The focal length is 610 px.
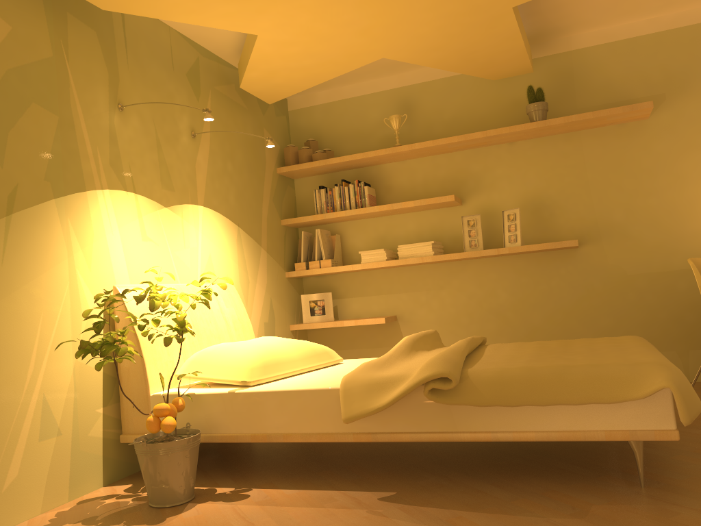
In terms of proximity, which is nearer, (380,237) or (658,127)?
(658,127)

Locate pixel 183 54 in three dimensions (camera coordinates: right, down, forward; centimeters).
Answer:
(-100, -125, 363)

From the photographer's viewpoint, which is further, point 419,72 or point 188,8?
point 419,72

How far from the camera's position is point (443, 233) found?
4482 millimetres

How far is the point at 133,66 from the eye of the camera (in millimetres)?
3184

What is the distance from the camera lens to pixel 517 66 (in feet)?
13.1

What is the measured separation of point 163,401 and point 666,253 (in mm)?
3229

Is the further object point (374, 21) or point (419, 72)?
point (419, 72)

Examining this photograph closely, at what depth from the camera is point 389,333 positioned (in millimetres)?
4608

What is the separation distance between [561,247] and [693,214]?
885 mm

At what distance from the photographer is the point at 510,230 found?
413cm

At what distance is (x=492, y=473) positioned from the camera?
7.78ft

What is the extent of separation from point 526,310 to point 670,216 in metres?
1.11

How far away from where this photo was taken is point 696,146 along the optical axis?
3919mm

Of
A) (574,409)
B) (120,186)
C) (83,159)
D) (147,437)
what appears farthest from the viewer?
(120,186)

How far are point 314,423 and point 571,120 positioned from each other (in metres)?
2.65

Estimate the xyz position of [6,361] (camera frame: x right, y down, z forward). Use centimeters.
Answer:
(-131, 37, 231)

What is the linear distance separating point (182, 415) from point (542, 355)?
1.56 metres

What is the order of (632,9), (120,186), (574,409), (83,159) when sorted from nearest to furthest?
(574,409), (83,159), (120,186), (632,9)

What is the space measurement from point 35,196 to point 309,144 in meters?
2.50

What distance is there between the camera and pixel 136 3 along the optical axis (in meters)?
2.76

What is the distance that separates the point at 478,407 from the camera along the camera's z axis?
221 centimetres

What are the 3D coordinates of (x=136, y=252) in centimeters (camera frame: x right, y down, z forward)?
(-108, -5, 306)
